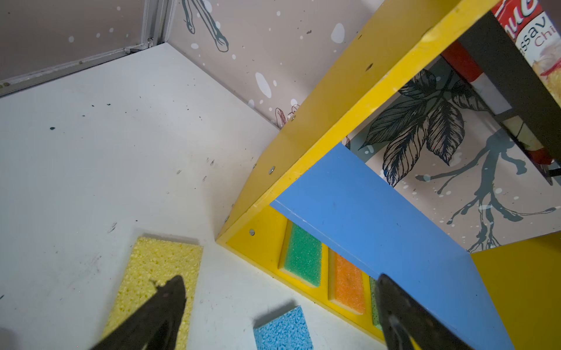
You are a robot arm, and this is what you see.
Query: How far is the fingertip position from the green sponge near (301, 254)? Reply in plain English.
Result: Measured at the fingertips, my distance to the green sponge near (301, 254) is 9.6 in.
Query: Is the yellow sponge near (160, 259) on the left or right of the gripper as seen in the photo? Reply in plain English.
Result: The yellow sponge near (160, 259) lies to the gripper's left.
Query: how far till the fingertips are even with the blue sponge near (285, 333)
Reply in plain English.
Result: Only counting the approach direction, the blue sponge near (285, 333) is forward of the fingertip plane by 3.3 in.
Query: How far must the jaws travel forward to reach the level of the yellow sponge near (160, 259)? Reply in plain English.
Result: Depth-wise, along the approach, the yellow sponge near (160, 259) lies in front of the fingers by 4.0 in.
Query: how far should the hand go to the side and up or down to be in front of the blue sponge near (285, 333)
Reply in plain English.
Result: Getting the TCP in line with the blue sponge near (285, 333) takes 0.4 in to the right and 8.4 in down.
